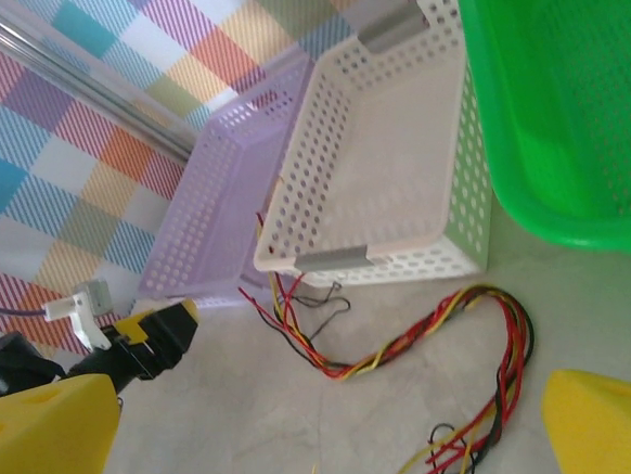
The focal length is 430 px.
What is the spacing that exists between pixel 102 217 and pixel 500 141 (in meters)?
0.780

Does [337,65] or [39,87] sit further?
[39,87]

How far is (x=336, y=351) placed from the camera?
1.322 ft

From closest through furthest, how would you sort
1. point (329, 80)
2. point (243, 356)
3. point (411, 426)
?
point (411, 426), point (243, 356), point (329, 80)

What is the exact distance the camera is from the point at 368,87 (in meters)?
0.542

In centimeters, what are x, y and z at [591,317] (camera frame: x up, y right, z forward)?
(-5.1, 17.7, 26.9)

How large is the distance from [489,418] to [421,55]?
385 mm

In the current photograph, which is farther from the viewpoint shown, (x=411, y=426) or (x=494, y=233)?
(x=494, y=233)

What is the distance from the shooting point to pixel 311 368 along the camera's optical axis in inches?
16.36

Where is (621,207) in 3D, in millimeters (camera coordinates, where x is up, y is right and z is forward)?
(20, 207, 282)

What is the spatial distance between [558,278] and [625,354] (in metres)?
0.062

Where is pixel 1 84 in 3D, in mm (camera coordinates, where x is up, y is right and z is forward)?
(266, -547, 741)

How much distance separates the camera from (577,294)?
28.0 cm

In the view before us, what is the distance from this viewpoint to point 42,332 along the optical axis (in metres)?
0.733

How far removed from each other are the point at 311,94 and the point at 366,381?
1.087 feet

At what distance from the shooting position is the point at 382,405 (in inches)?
13.55

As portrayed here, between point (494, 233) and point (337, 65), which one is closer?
point (494, 233)

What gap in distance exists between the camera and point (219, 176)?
72.1 cm

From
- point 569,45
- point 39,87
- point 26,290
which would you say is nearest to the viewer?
point 569,45

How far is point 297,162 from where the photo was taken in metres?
0.477

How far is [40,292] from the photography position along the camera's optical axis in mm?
739

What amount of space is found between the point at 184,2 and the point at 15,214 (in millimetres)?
456

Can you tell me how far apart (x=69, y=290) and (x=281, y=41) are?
22.47 inches
